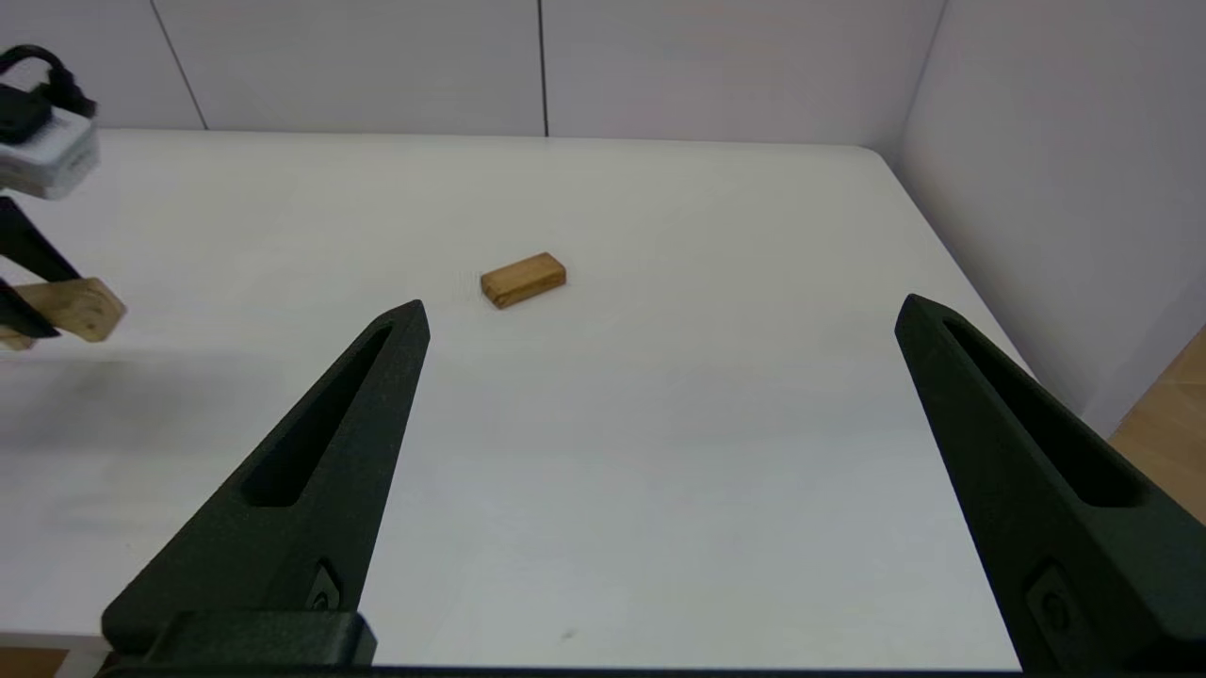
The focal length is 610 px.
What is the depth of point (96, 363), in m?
0.442
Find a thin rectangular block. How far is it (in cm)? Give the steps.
Location: (525, 279)
Opposite edges: (485, 294), (561, 264)
Size in pixels = sqrt((561 - 485)**2 + (294 - 264)**2) = 82 px
Real size ~ 6.8 cm
Distance = focal length * real size / size in pixels = 610 * 6.8 / 82 = 50.6 cm
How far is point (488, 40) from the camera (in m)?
0.630
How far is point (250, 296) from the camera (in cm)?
49.9
